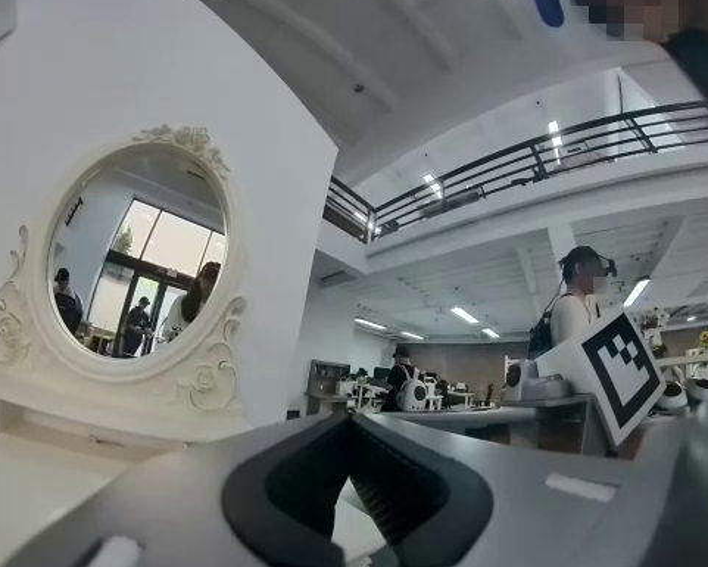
Operator: What is the distance between the spot at pixel (490,307) and the spot at pixel (536,280), measured point to point? Report lengths in meters.
Robot: 1.20 m.
Operator: Depth-wise, which is further back, the spot at pixel (267,368) or the spot at pixel (532,408)?
Robot: The spot at pixel (267,368).
Operator: camera to the spot at pixel (490,307) distance pls
Report lengths in meters.
Robot: 4.02 m.
Operator: The spot at pixel (373,360) vs the spot at pixel (536,280): is the first one nearer the camera? Yes or no?
Robot: No.
Operator: Out of the spot at pixel (427,164) and the spot at pixel (314,370), which is closer in?
Robot: The spot at pixel (314,370).
